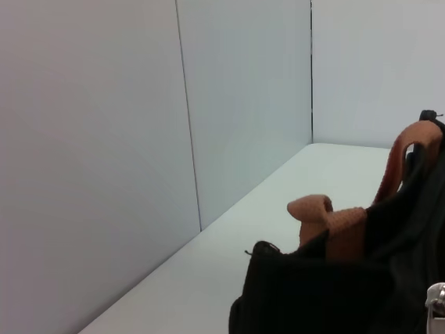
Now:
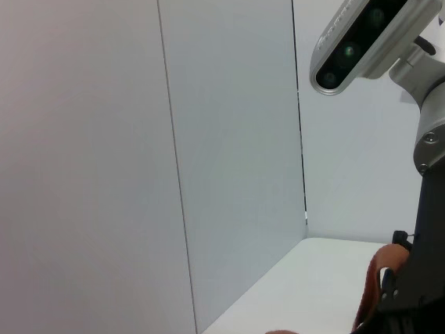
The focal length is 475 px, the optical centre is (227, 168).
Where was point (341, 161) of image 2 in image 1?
[352, 63]
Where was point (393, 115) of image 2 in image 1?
[412, 12]
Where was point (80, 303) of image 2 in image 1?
[84, 188]
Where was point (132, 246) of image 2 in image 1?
[136, 135]
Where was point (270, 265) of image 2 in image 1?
[274, 168]
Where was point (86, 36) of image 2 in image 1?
out of view
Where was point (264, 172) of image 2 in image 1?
[272, 71]
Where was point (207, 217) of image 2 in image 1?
[213, 112]
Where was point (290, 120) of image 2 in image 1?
[301, 16]
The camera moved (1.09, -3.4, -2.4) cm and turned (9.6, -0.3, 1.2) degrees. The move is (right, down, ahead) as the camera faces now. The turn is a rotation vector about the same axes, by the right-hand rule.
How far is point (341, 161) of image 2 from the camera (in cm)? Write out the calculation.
Same point in image 1: (352, 63)
Lens distortion: small
Corrected for the turn = (352, 63) rotated by (-9.6, 0.3, -1.2) degrees = (350, 142)
Shift in y = 142 - 161 = -19 px
Pixels from centre = 142 - 168 = -26 px
Depth = (focal length × move down - pixels from centre × move ahead) / shift = (475 × (-3.4) - (-26) × (-2.4)) / (-19) = (-1615 - 62.4) / (-19) = -1677.4 / (-19) = 88.3 cm
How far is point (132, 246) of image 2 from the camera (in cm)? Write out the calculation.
Same point in image 1: (136, 135)
Lens distortion: small
Corrected for the turn = (136, 135) rotated by (-9.6, 0.3, -1.2) degrees = (138, 217)
Shift in y = 217 - 246 = -29 px
Pixels from centre = 217 - 168 = 49 px
Depth = (focal length × move down - pixels from centre × move ahead) / shift = (475 × (-3.4) - 49 × (-2.4)) / (-29) = (-1615 - (-117.6)) / (-29) = -1497.4 / (-29) = 51.6 cm
